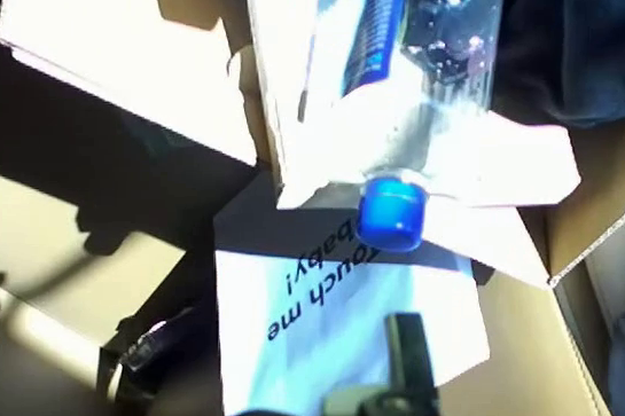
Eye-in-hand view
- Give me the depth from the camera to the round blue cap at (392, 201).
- ~35.7 cm
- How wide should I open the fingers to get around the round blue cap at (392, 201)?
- ~2.7 cm
